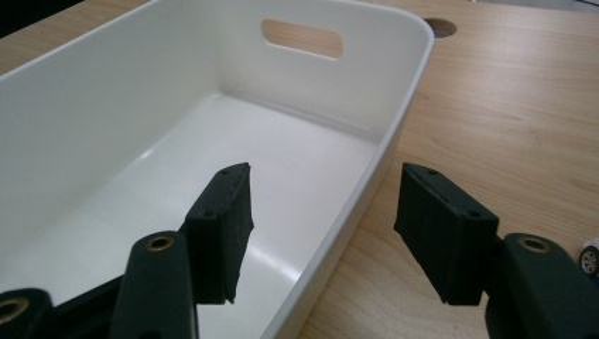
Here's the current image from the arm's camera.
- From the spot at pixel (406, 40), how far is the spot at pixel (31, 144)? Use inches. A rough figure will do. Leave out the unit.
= 9
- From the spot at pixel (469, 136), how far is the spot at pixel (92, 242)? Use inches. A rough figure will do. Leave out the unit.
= 11
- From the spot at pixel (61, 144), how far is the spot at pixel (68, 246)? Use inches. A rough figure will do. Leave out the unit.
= 3
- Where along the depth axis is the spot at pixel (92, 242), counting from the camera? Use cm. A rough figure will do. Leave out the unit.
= 20
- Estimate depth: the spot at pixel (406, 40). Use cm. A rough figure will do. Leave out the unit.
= 18
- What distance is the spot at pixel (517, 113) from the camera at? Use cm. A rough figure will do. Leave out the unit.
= 25
